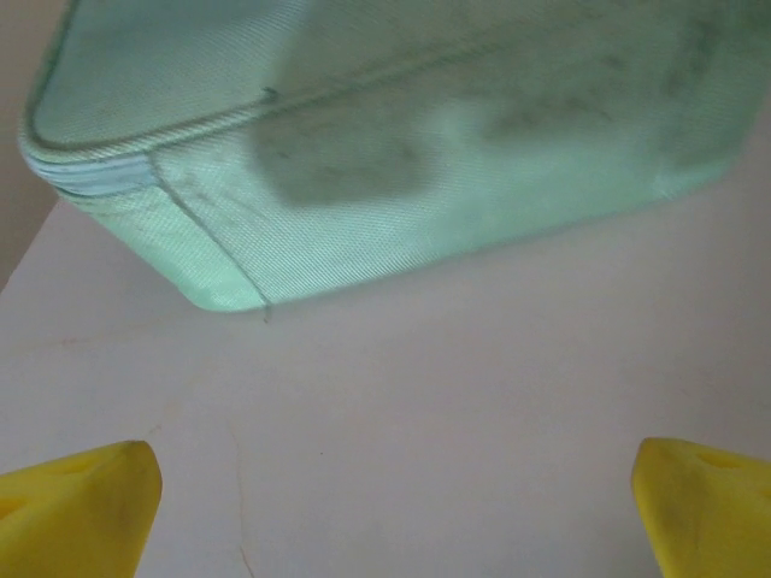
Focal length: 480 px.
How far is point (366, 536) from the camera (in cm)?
14.9
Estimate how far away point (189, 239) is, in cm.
16.3
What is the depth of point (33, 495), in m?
0.07
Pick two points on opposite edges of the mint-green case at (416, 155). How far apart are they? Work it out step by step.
Real span ≈ 24.1 cm
Edge pixels: (24, 155), (735, 155)
Span in the image = 735 − 24 = 711 px
